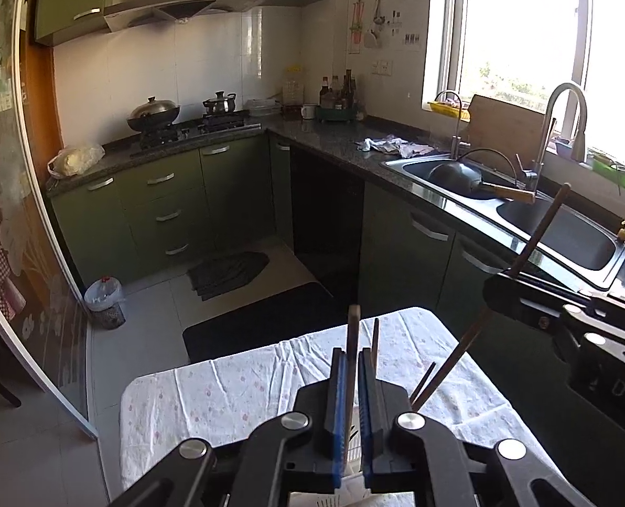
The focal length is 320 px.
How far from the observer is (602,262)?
628 mm

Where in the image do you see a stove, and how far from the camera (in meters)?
[180, 128], 1.807 meters

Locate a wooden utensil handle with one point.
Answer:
(351, 324)

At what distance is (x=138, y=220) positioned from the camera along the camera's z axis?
159.1 centimetres

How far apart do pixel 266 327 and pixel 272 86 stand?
1683 mm

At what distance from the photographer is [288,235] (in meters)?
1.917

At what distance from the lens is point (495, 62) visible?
42.29 inches

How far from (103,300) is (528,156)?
2.031 meters

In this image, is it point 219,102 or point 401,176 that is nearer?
point 401,176

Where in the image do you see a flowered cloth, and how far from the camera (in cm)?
(206, 393), 45.3 cm

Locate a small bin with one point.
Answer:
(104, 301)

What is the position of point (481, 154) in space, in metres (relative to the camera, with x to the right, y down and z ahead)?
(0.639, -0.399, 1.084)

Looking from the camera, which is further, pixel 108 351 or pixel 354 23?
pixel 354 23

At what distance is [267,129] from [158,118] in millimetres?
629

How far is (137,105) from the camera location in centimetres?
171.5

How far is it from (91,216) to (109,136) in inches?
25.47

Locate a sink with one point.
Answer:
(552, 230)

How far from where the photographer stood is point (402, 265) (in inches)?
40.14

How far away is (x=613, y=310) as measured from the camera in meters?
0.105

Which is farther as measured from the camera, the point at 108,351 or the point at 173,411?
the point at 108,351

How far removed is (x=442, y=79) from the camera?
135.3 cm

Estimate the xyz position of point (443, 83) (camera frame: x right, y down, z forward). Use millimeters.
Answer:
(625, -873, 1359)
